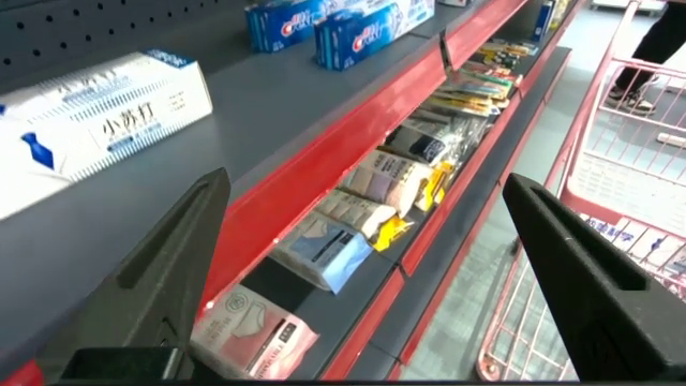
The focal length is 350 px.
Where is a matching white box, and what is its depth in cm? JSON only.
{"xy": [97, 113], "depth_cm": 21.9}
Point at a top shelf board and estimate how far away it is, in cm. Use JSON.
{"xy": [268, 128], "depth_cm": 26.0}
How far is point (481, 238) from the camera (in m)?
1.378
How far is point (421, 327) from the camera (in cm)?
104.6
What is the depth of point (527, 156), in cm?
178.2
